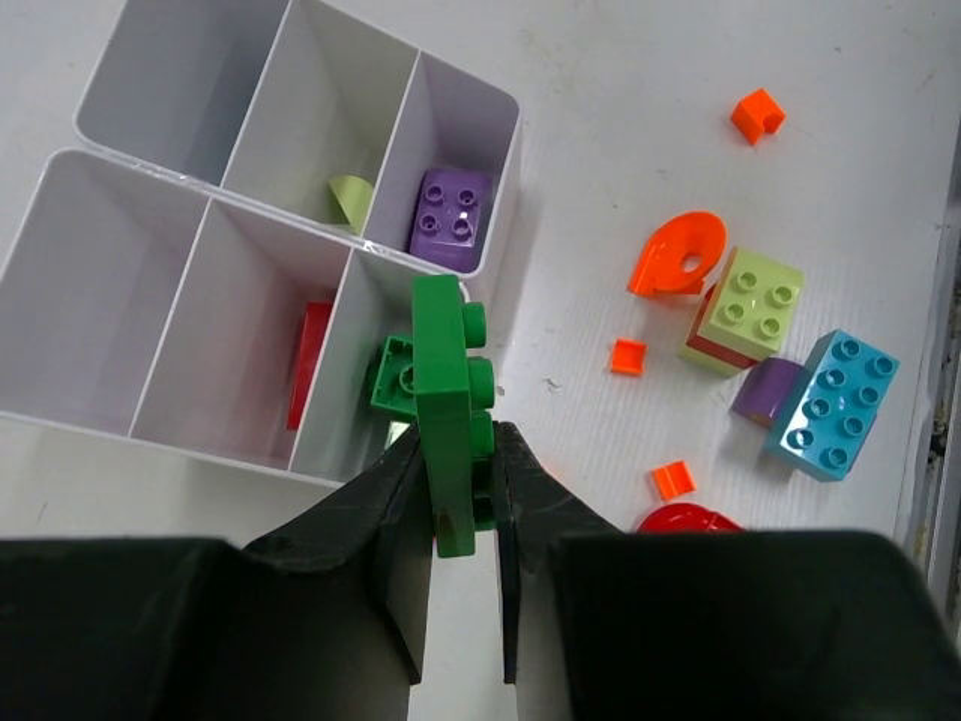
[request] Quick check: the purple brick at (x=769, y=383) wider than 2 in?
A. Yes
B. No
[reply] B. No
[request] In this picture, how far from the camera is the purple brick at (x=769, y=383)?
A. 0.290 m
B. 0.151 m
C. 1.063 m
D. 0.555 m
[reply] A. 0.290 m
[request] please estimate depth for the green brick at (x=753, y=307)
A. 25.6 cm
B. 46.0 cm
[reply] A. 25.6 cm
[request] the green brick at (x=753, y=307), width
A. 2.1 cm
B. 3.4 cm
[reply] B. 3.4 cm
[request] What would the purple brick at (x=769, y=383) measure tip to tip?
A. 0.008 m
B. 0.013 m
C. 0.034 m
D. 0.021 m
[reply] C. 0.034 m
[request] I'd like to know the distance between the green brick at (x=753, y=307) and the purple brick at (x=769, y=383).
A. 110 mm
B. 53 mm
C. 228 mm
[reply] B. 53 mm
